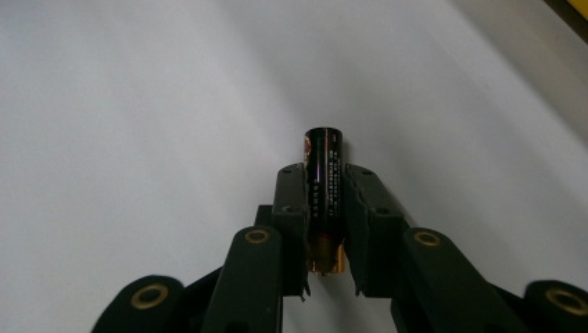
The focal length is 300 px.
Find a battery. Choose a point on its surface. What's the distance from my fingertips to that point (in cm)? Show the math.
Where the fingertips would meet: at (317, 184), depth ≈ 11.2 cm
Battery: at (323, 138), depth ≈ 9.3 cm
Forward = object depth − fingertip depth = 9.3 − 11.2 = -1.9 cm
Right of the fingertips ≈ 0.0 cm
Down from the fingertips ≈ -1.5 cm
Straight-line distance = √(forward² + right² + down²) = √((-1.9)² + 0.0² + (-1.5)²) = 2.4 cm
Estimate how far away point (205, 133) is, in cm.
12.2
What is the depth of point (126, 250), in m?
0.110
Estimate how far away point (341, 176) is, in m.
0.092
